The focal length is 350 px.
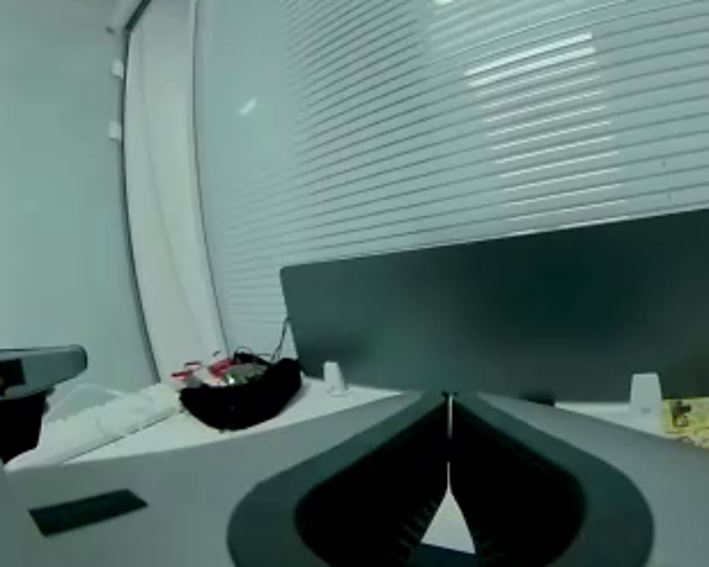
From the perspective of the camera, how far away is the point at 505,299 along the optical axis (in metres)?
0.43

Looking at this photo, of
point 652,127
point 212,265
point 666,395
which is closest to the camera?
point 652,127

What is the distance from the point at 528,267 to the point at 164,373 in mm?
1849

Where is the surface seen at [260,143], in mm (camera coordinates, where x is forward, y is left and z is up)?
(767, 224, 307)

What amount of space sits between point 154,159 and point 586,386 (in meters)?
1.70

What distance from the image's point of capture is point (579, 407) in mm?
393

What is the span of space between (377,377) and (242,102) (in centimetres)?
70.2

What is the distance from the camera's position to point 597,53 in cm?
29.9

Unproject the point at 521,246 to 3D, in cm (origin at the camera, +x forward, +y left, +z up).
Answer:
(39.5, -20.5, 4.2)

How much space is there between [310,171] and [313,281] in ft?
0.69

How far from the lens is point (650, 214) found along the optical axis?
303 millimetres

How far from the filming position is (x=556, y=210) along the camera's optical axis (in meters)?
0.38

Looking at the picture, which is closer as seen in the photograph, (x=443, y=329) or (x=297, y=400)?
(x=443, y=329)

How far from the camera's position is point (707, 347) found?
26.7 centimetres

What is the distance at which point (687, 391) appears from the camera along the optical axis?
29.3 cm

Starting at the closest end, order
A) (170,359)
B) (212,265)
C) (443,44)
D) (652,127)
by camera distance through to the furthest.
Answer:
(652,127), (443,44), (212,265), (170,359)

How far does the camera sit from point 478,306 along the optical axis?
45.8 centimetres

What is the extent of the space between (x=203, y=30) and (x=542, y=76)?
105.0 centimetres

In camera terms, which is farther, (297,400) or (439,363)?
(297,400)

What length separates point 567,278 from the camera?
1.199 ft

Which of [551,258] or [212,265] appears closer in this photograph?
[551,258]

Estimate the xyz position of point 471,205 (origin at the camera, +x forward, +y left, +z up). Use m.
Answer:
(0.462, -0.162, 0.109)

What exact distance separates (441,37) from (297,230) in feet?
1.49
